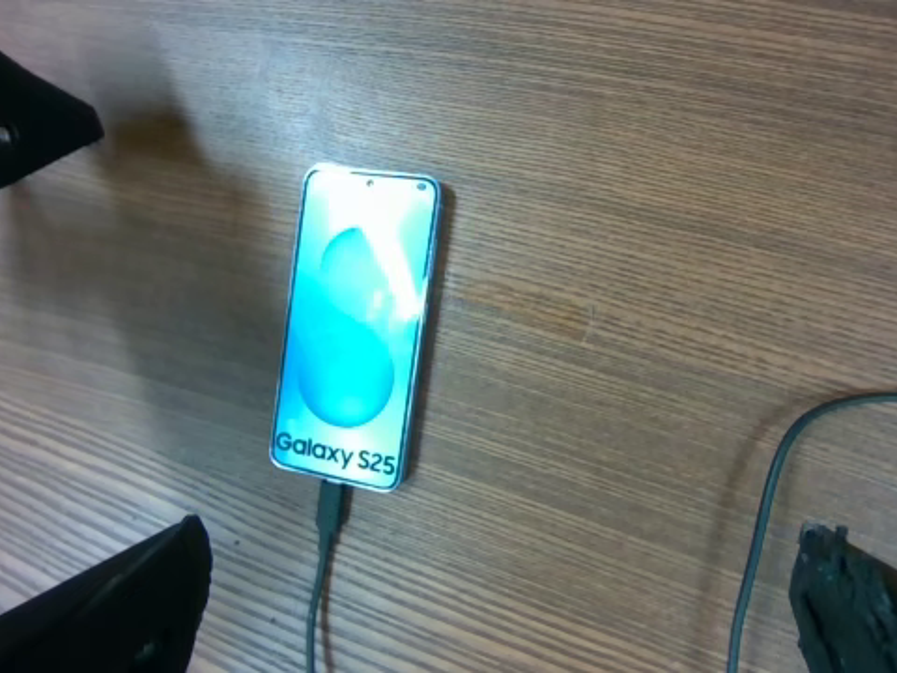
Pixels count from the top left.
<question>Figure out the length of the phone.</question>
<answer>14.5 cm</answer>
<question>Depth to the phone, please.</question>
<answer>28.1 cm</answer>
